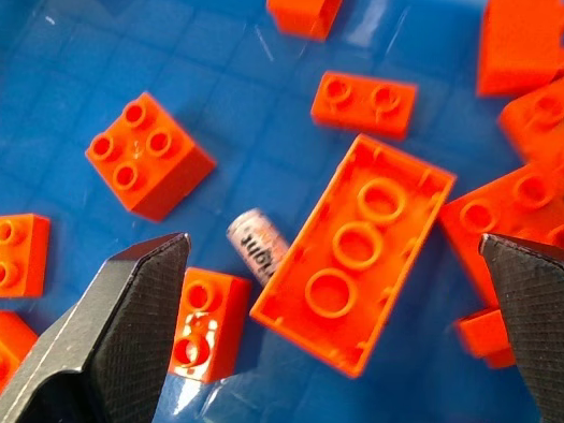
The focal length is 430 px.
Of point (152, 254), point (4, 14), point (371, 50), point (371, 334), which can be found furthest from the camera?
point (4, 14)

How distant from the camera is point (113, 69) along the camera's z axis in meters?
0.178

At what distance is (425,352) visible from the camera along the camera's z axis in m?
0.124

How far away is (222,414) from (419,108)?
0.120 m

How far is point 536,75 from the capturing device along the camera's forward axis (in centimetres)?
13.1

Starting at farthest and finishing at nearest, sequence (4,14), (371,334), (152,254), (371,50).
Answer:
(4,14)
(371,50)
(371,334)
(152,254)

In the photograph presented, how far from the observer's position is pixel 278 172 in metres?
0.150

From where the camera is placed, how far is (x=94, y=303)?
6.8 cm

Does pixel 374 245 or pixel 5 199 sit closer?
pixel 374 245

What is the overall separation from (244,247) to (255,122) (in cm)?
4.9

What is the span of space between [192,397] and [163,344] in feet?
0.201

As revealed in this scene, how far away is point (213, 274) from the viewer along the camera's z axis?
130mm

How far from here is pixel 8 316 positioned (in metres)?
0.152

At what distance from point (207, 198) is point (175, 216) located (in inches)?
0.54

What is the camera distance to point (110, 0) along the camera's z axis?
0.618ft

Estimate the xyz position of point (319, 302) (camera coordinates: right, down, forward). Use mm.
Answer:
(11, 26, 120)

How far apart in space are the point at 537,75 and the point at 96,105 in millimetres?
162

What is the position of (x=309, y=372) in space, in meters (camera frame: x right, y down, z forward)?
(0.009, 0.049, 0.130)

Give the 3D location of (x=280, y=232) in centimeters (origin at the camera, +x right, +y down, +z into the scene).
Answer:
(0.0, 0.7, 14.4)

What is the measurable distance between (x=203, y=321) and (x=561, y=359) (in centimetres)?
8.9

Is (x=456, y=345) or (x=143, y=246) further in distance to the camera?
(x=456, y=345)

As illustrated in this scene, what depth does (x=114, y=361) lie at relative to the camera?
0.063 m

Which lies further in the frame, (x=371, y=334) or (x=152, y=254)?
(x=371, y=334)
